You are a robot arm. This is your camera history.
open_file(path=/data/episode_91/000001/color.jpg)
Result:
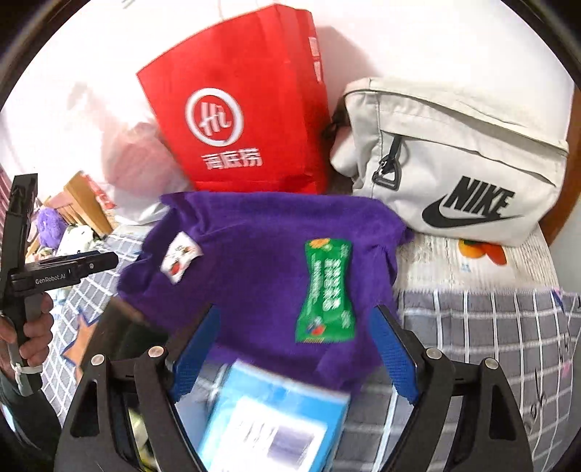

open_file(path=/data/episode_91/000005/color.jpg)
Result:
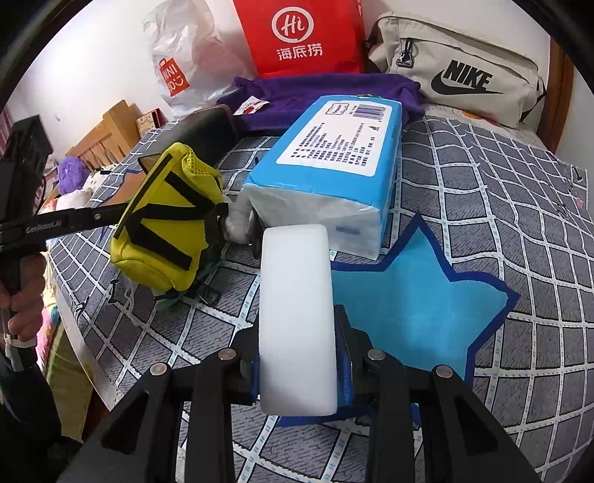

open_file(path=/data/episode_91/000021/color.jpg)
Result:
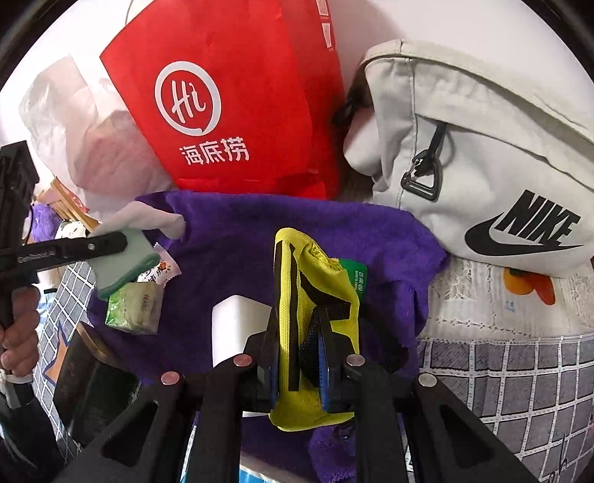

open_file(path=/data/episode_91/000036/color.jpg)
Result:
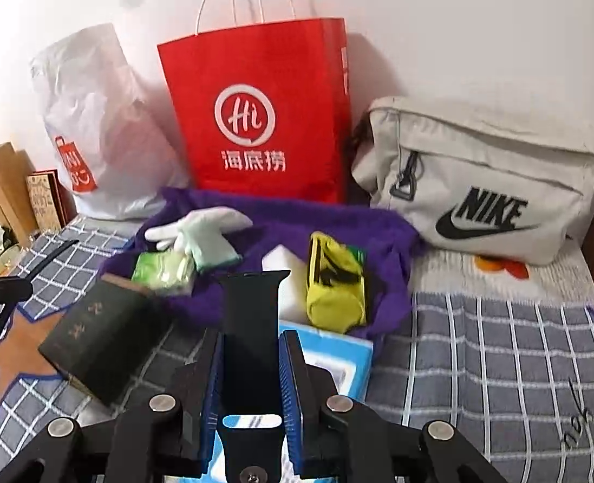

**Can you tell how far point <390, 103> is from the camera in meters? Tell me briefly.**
It's about 0.365 m away.

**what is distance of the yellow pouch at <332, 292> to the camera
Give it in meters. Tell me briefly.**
That's 0.285 m.

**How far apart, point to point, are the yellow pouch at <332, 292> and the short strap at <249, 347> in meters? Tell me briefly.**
Just about 0.176 m.

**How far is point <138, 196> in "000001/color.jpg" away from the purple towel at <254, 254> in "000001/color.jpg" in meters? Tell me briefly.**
The distance is about 0.245 m.

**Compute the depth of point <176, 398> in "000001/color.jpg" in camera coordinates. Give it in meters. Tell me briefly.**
It's roughly 0.056 m from the lens.

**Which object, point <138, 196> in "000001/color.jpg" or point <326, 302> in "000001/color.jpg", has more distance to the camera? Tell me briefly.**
My answer is point <138, 196> in "000001/color.jpg".

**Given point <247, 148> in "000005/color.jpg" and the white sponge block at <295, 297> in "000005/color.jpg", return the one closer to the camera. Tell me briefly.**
Looks like the white sponge block at <295, 297> in "000005/color.jpg".

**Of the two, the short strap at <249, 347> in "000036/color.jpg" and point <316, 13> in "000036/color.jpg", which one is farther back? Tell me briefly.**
Point <316, 13> in "000036/color.jpg" lies farther out.

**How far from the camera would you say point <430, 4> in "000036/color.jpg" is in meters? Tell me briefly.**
The camera is 0.349 m from point <430, 4> in "000036/color.jpg".

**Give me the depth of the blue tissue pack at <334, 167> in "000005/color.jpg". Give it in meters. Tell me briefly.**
It's roughly 0.127 m from the lens.

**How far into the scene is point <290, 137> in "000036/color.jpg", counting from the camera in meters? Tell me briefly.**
It's roughly 0.407 m from the lens.

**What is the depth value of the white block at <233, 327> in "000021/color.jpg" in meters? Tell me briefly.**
Approximately 0.135 m.

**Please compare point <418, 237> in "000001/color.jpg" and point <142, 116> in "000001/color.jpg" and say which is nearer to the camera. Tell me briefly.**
The closer one is point <418, 237> in "000001/color.jpg".

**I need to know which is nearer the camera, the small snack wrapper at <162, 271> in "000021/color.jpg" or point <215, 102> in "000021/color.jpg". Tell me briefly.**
Point <215, 102> in "000021/color.jpg" sits closer.

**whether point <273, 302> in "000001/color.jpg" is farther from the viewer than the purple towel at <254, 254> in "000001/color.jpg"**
No

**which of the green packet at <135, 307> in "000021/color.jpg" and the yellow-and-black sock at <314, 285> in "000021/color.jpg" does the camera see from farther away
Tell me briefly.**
Looks like the green packet.

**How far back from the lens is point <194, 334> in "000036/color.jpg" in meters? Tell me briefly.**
0.330 m from the camera.

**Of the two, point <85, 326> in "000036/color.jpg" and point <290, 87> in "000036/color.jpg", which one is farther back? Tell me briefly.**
That would be point <290, 87> in "000036/color.jpg".

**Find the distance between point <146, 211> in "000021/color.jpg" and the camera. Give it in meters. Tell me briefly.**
I'd say 0.190 m.

